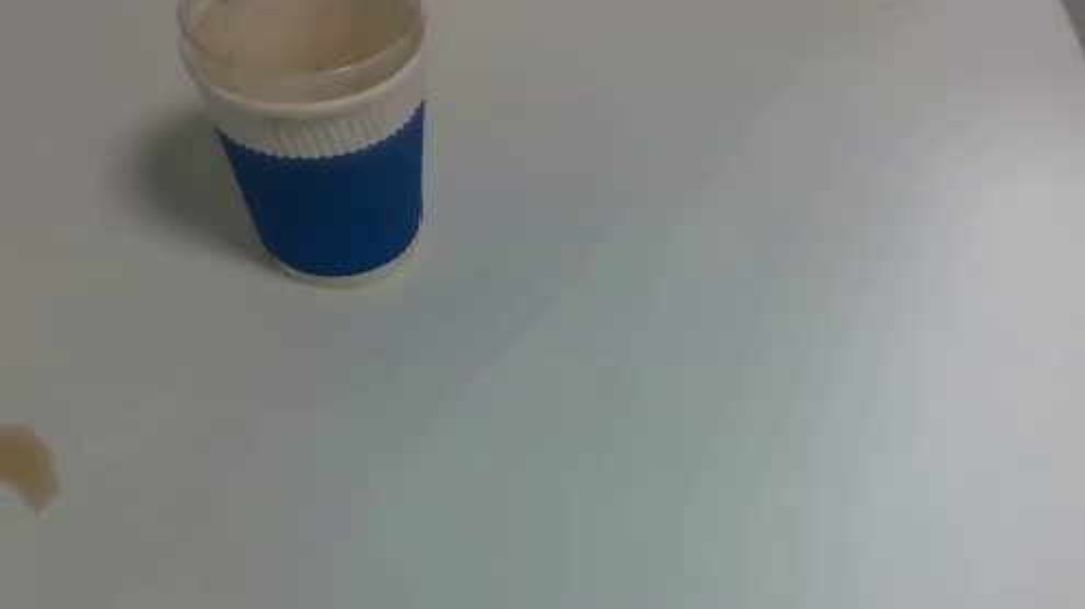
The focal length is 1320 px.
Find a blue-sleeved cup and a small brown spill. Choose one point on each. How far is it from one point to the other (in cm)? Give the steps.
Blue-sleeved cup: at (305, 38), depth: about 43.8 cm
Small brown spill: at (14, 458), depth: about 41.1 cm
Offset in the image plane: about 16.2 cm
Depth offset = 43.8 - 41.1 = 2.7 cm
Straight-line distance = sqrt(offset in the image plane^2 + depth offset^2) = sqrt(16.2^2 + 2.7^2) = 16.4 cm
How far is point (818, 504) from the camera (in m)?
0.408
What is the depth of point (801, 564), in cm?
39.4
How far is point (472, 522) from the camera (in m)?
0.401
